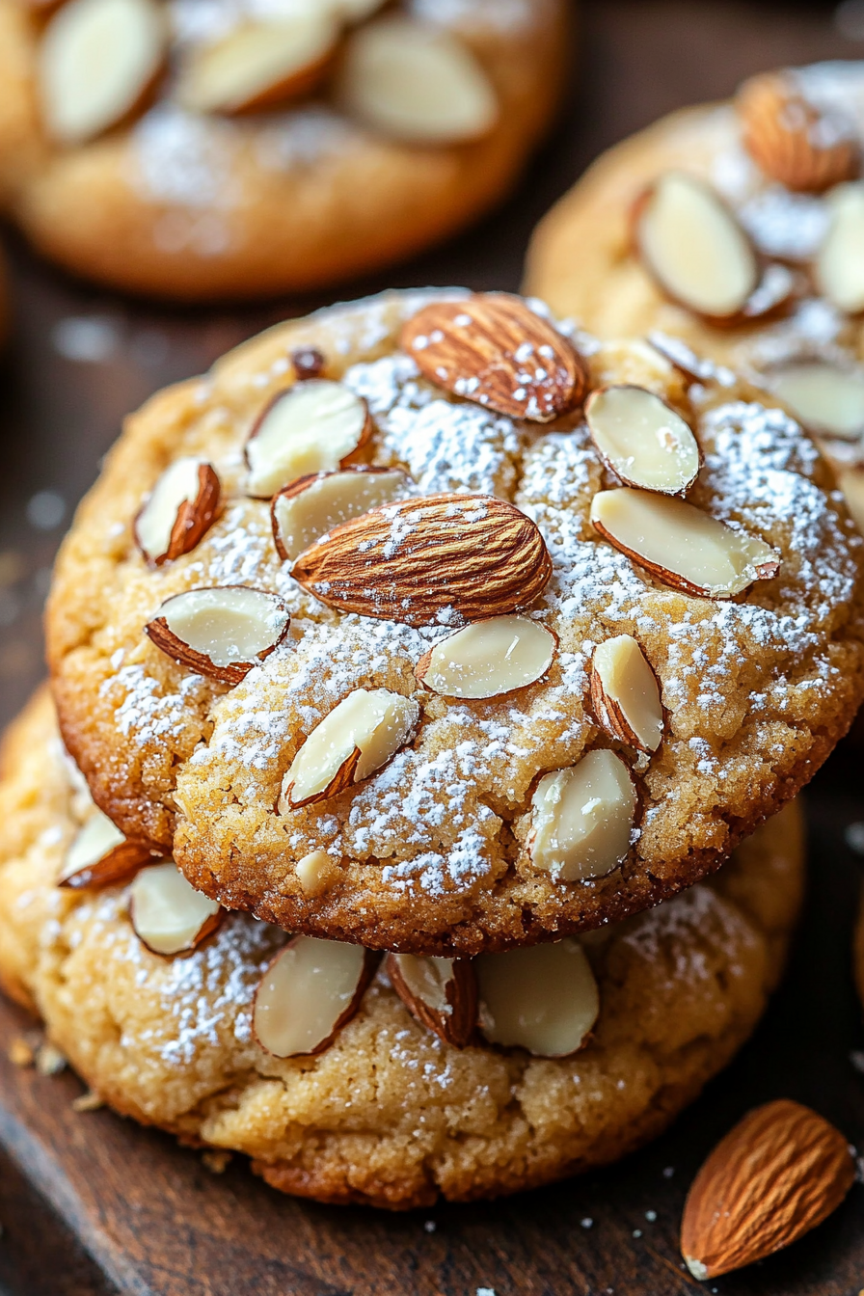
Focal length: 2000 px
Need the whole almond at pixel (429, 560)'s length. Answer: about 2.3cm
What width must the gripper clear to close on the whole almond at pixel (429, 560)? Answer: about 1.1cm
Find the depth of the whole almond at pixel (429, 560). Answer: about 17.9cm
